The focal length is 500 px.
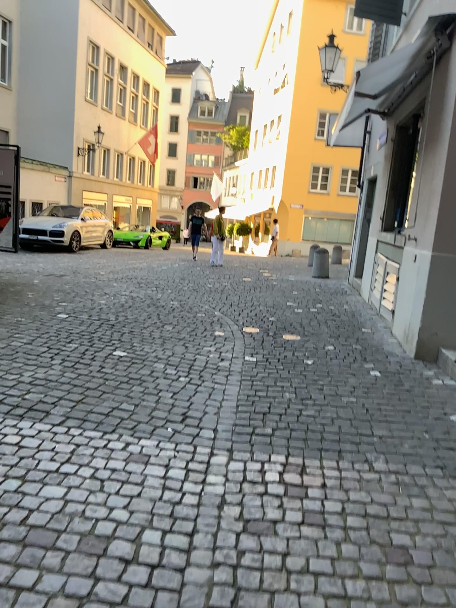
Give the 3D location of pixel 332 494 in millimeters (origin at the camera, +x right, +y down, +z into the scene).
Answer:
(493, 920, 2355)

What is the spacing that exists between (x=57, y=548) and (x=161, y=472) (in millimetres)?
693

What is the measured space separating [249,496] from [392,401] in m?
1.67

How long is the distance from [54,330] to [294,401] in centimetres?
255

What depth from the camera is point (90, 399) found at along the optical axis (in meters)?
3.23

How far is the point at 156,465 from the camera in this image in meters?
2.52

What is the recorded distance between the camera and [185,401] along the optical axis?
340cm

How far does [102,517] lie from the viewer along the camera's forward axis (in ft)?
6.70

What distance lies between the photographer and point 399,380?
4.05 metres

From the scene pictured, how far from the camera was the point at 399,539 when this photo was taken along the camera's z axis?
205 cm

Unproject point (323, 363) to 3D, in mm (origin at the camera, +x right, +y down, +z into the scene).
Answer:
(844, 582, 4434)

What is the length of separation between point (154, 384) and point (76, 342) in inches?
48.2

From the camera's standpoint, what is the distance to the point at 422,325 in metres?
4.65

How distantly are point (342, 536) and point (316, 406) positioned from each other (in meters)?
1.44

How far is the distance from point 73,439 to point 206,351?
2.10 meters

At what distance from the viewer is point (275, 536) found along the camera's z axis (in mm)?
2016

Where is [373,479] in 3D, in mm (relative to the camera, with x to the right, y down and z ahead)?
(724, 906, 2500)

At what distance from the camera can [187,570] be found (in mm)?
1801
